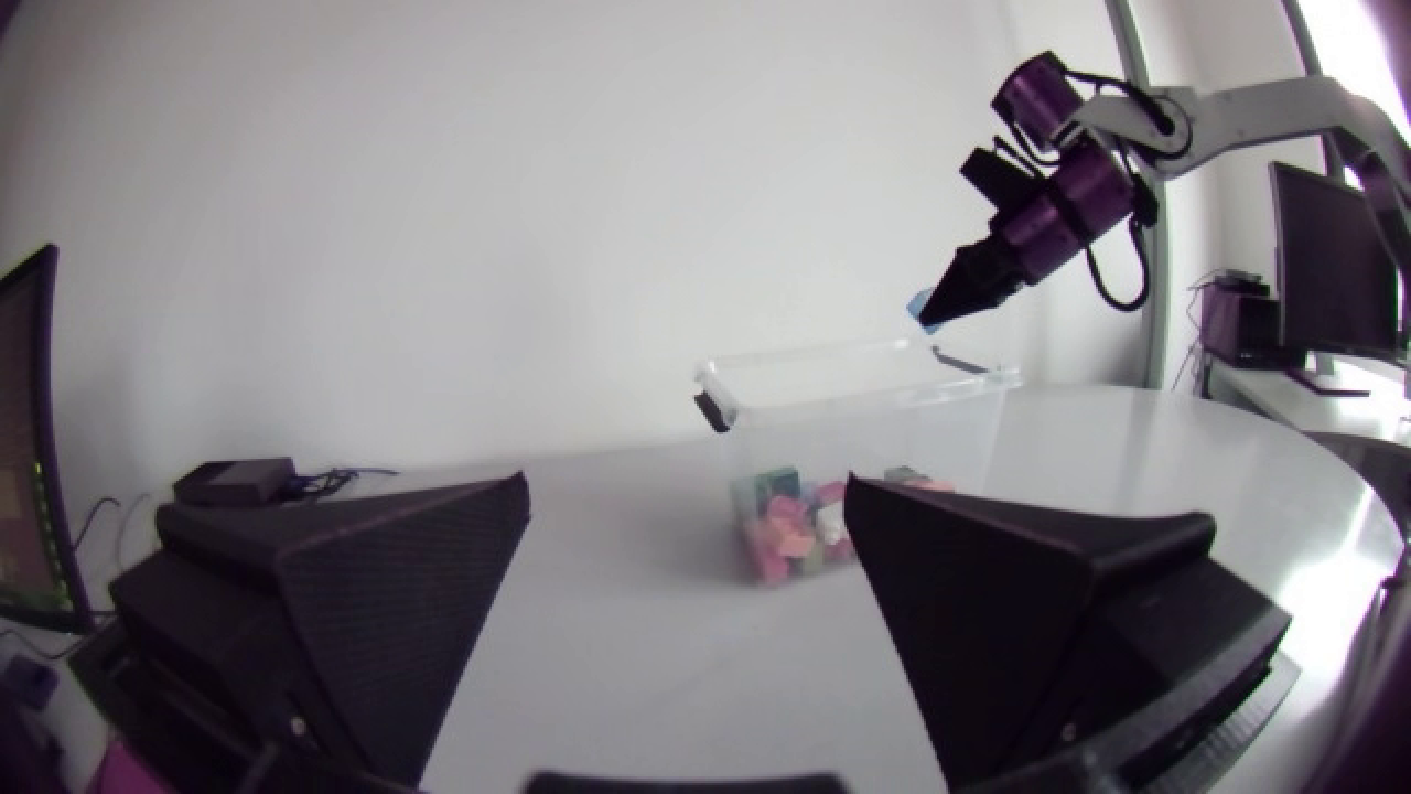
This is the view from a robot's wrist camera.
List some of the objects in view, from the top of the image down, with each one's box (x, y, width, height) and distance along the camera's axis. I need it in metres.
clear plastic bin: [697, 337, 324, 247]; 0.344 m
green block: [761, 465, 42, 33]; 0.376 m
pink block: [767, 496, 40, 27]; 0.383 m
white block: [816, 501, 33, 44]; 0.399 m
pink block: [754, 518, 40, 33]; 0.392 m
pink block: [752, 540, 37, 44]; 0.403 m

